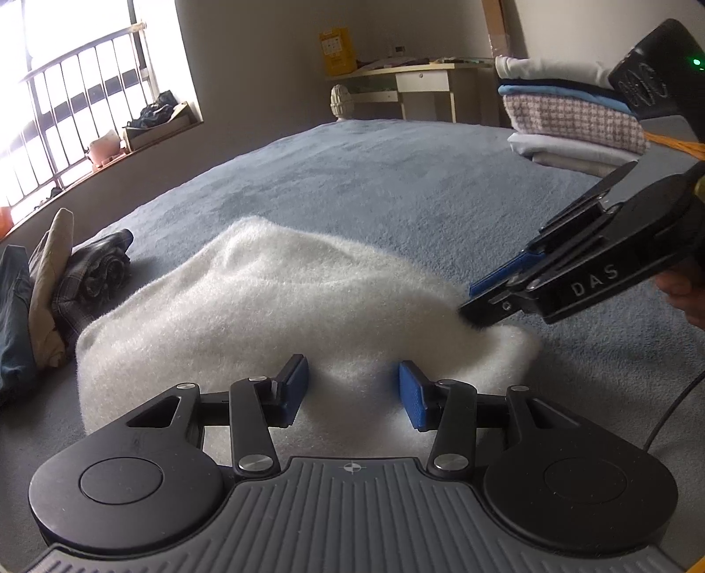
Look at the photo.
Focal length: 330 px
Taking depth into account, what's the distance between the grey-blue bedspread near (397, 190) and the fluffy white garment near (282, 318) (centimeters)?
32.2 centimeters
Distance of point (89, 274) from the lens (centimeters)?
33.0 centimeters
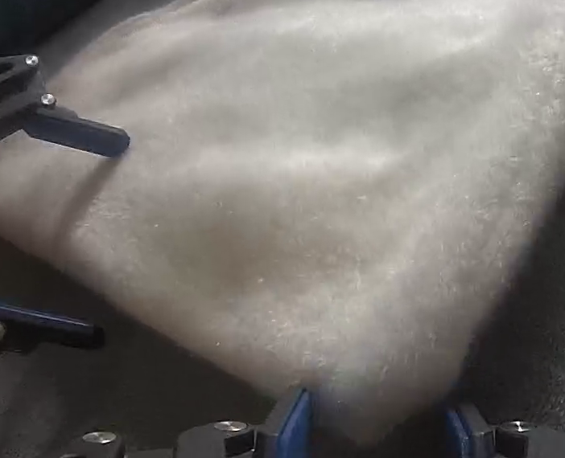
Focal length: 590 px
Taking depth into account, what's the distance between point (255, 126) and point (162, 141) (centimeters)?
5.9 centimeters
Distance of point (152, 235) from the lens (centimeters)?
25.0 centimeters
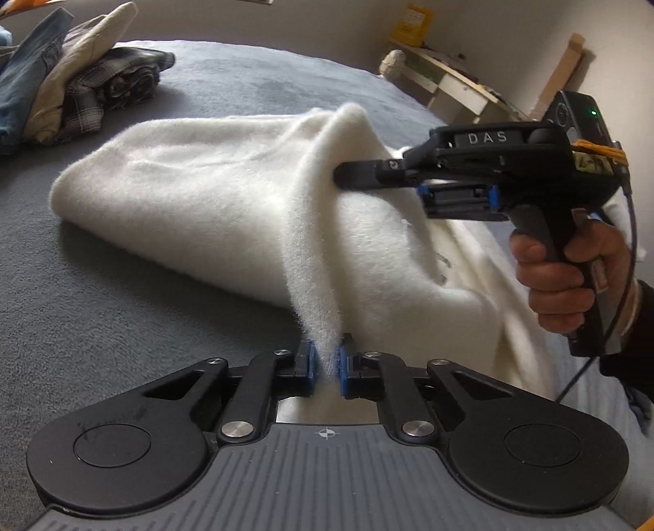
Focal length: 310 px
Taking depth into account, what's the distance between point (468, 133) and point (155, 225) (centimeters)?
18.9 centimeters
Distance of the grey bedcover near (102, 311) from the lens (centimeters)?
14.5 centimeters
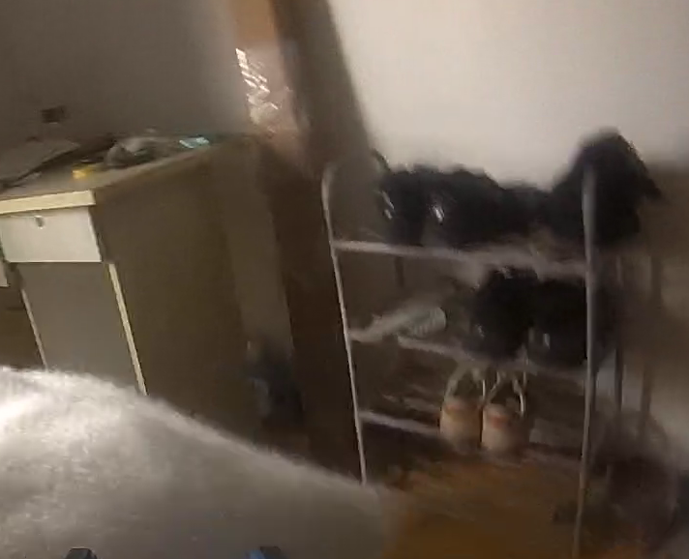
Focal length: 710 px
Taking depth into account, what's the distance between the metal shoe rack near (482, 311) and point (210, 223) (centimeters)?
55.8 centimeters
Distance of the metal shoe rack near (482, 311) from the lens (centimeters)?
123.2 centimeters
